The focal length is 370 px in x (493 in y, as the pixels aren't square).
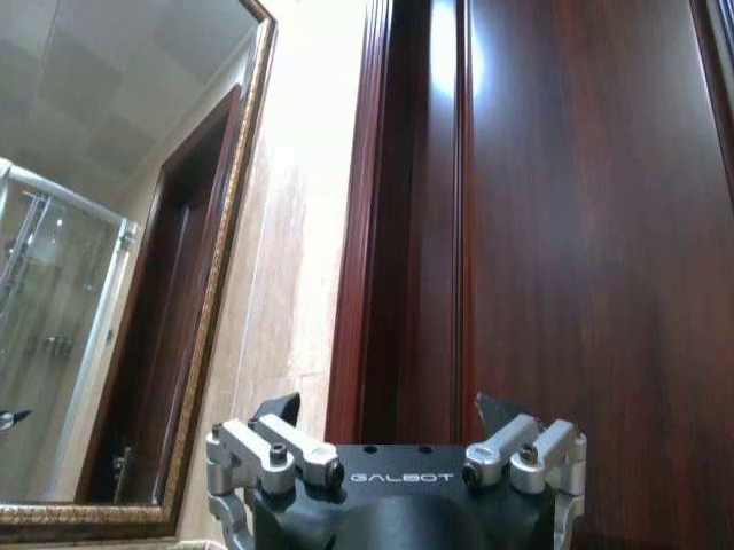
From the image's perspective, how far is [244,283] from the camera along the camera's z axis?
2.466 ft

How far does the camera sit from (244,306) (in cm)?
73.6

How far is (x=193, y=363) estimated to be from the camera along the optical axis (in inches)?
27.17
